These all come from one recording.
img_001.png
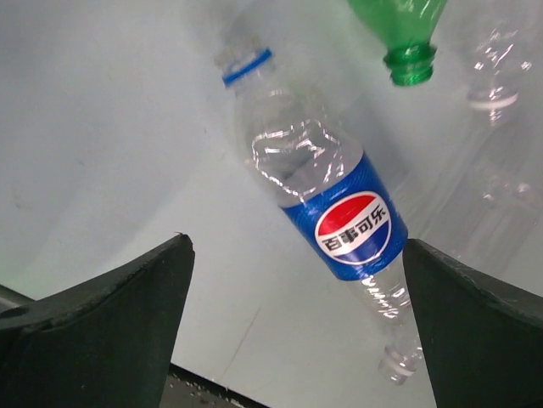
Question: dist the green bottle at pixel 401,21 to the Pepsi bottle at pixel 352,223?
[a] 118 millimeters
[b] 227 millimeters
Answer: a

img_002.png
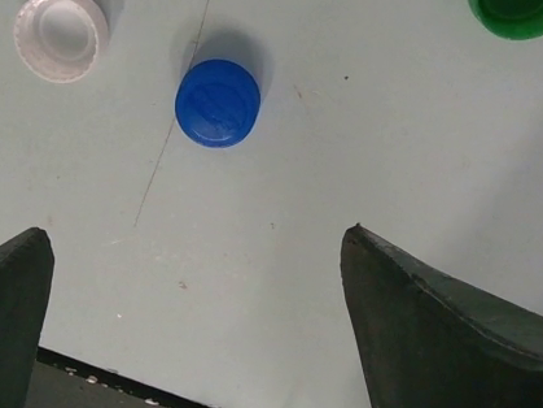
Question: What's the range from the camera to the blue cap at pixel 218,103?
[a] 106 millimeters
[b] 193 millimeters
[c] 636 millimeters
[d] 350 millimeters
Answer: b

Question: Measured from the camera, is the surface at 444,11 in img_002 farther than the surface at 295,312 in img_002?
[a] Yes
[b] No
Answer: b

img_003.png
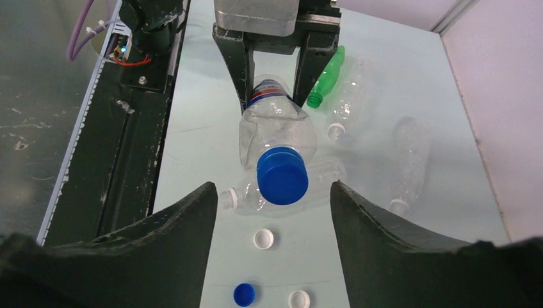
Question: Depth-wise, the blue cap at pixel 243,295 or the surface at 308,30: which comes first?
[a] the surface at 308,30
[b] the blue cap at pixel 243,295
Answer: a

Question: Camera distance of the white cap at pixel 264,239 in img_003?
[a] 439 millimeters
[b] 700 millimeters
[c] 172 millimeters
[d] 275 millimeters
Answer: a

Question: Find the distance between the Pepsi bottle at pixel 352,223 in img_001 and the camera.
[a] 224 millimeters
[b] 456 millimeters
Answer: a

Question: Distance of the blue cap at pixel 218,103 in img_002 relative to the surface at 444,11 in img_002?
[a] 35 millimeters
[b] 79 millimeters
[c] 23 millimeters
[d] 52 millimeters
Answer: b

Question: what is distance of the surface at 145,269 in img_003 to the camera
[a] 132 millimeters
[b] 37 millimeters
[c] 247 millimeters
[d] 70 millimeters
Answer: d

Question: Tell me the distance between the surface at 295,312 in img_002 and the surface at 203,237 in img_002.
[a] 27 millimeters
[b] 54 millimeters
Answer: b

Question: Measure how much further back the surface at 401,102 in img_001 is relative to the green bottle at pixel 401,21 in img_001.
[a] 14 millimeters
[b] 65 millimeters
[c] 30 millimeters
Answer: b

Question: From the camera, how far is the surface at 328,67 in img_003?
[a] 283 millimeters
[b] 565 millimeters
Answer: b

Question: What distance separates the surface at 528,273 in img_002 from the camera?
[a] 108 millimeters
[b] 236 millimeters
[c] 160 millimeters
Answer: b

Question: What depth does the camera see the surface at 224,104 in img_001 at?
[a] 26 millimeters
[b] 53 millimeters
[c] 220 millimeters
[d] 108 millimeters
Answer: c

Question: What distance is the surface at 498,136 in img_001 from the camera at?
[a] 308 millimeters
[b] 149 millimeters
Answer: a

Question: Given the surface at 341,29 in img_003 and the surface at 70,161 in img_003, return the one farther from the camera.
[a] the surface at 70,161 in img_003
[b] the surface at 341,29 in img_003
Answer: b

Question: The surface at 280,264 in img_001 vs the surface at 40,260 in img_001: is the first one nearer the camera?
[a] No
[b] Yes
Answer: a

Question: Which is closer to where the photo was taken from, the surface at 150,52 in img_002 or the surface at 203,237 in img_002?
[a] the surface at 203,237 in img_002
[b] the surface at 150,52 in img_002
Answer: b

